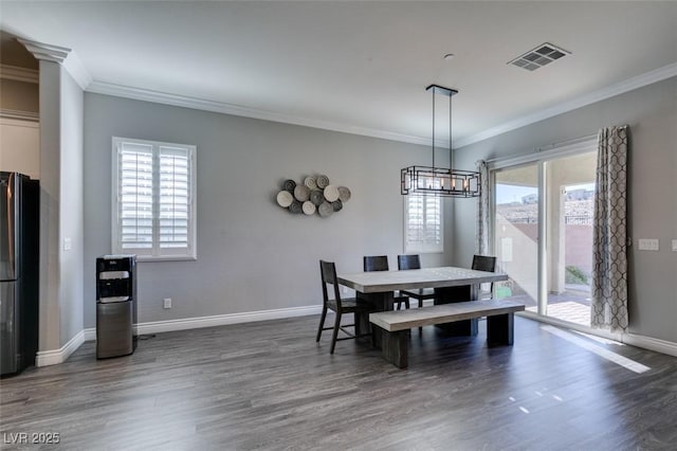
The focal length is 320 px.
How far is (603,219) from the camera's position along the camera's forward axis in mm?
3738

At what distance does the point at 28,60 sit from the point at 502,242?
6484 mm

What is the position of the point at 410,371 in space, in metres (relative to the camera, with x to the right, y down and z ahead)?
(0.67, 1.34, 2.92)

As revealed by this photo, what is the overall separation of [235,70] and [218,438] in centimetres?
330

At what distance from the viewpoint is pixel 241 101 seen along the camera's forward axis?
4156 mm

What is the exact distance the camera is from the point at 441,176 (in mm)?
3539

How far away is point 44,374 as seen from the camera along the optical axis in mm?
2824

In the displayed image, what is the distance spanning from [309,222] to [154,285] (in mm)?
2190

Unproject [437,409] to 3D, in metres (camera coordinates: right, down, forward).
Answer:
(0.71, 1.32, 2.29)

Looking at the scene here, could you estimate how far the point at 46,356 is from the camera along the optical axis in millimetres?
2992

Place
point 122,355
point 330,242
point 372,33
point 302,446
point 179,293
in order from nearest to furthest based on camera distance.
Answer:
point 302,446
point 372,33
point 122,355
point 179,293
point 330,242

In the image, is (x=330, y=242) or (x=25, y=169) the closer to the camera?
(x=25, y=169)

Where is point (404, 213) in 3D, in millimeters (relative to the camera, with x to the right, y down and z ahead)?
(1166, -215, 5605)

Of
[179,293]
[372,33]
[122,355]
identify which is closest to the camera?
[372,33]

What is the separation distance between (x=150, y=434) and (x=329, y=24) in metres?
3.22

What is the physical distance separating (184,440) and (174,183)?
301 centimetres

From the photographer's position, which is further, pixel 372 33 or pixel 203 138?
pixel 203 138

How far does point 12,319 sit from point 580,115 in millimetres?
6505

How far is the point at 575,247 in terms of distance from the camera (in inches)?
166

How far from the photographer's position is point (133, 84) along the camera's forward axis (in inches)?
146

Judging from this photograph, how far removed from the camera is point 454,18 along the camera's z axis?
2.51 meters

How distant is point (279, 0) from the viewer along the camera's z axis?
7.67 feet

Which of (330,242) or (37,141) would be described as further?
(330,242)
